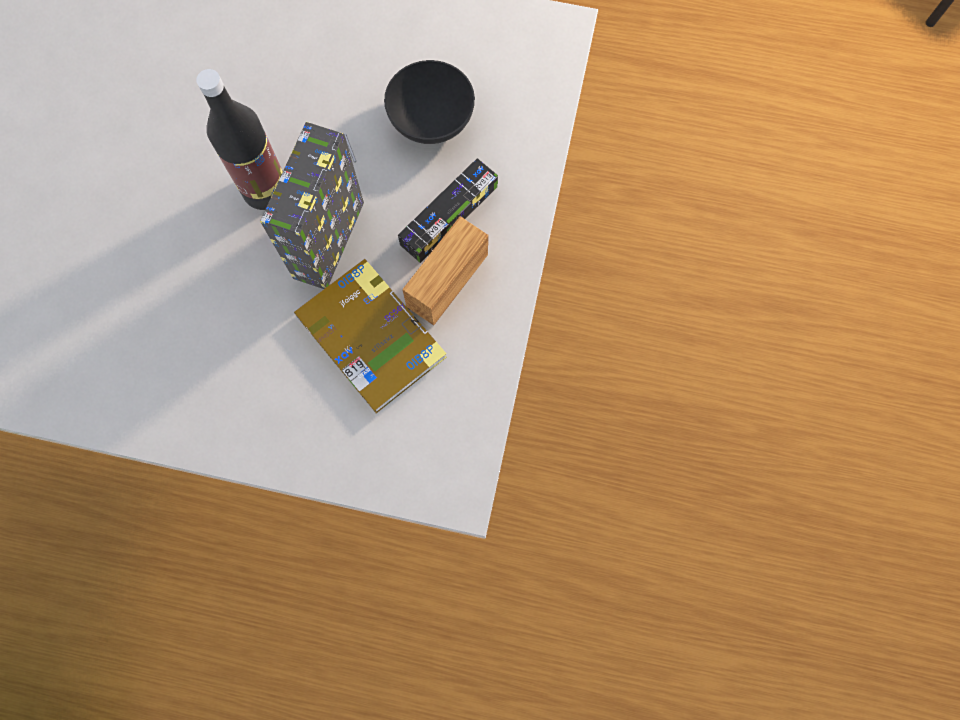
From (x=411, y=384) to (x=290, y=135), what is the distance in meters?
0.48

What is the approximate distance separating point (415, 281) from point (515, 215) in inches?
8.84

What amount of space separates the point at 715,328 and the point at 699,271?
0.16 metres

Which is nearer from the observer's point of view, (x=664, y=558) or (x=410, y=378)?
(x=410, y=378)

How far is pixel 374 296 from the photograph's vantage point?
1.30 meters

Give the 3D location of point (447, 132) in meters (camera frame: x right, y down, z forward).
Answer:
(-0.054, -0.377, 1.395)

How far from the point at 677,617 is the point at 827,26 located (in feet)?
5.70

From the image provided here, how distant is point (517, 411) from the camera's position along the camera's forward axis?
84.48 inches

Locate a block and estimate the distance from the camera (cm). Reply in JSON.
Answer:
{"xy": [446, 270], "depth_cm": 125.1}

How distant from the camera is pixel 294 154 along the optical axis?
1.15 metres

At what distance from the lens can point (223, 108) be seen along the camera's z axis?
1125mm

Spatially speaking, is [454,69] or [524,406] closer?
[454,69]

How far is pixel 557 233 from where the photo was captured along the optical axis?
7.482 ft

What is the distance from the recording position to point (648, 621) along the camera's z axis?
2.01 metres

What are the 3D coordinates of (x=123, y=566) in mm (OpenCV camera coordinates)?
(-863, 500, 2039)

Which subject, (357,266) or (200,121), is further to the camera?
(200,121)

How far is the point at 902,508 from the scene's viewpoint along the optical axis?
2.08 meters

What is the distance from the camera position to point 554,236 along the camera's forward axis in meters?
2.28
